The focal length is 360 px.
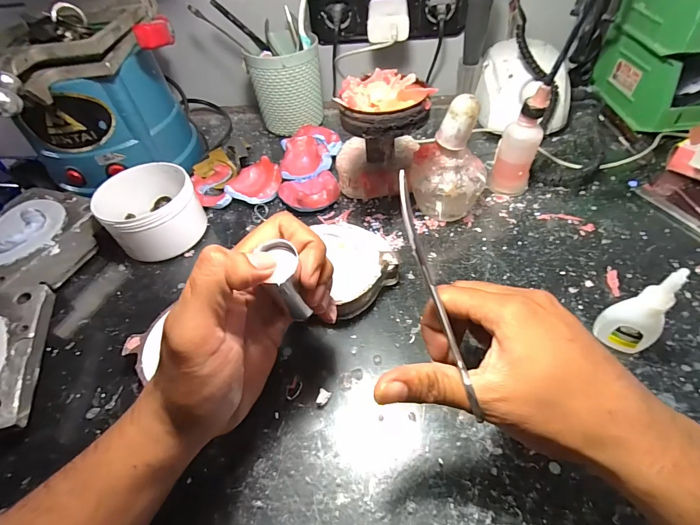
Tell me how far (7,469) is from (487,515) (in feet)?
1.078

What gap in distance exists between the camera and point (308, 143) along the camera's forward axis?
457 millimetres

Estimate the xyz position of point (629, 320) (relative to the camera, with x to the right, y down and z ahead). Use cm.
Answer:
(20.1, 4.2, 25.8)

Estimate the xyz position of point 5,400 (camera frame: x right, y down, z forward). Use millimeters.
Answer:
(-240, 96, 250)

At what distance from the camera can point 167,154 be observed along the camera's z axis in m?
0.426

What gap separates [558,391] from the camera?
0.568 ft

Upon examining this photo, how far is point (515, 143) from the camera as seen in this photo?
14.41 inches

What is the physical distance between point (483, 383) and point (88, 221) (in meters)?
0.392

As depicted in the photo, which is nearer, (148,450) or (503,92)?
(148,450)

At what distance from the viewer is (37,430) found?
271 millimetres

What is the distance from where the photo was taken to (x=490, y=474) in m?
0.232

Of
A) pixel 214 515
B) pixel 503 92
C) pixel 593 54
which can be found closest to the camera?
pixel 214 515

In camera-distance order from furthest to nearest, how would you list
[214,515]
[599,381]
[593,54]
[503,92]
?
[593,54]
[503,92]
[214,515]
[599,381]

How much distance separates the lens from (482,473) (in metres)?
0.233

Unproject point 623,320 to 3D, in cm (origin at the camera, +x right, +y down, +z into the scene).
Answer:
(19.9, 4.2, 26.1)

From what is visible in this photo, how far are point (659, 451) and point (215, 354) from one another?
207 millimetres

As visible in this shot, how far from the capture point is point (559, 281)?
326mm

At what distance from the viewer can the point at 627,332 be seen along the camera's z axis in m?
0.262

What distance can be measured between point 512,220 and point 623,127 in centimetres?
24.3

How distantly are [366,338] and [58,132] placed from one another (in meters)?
0.370

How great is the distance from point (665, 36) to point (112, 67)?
0.594 meters

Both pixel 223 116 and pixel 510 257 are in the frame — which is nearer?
pixel 510 257
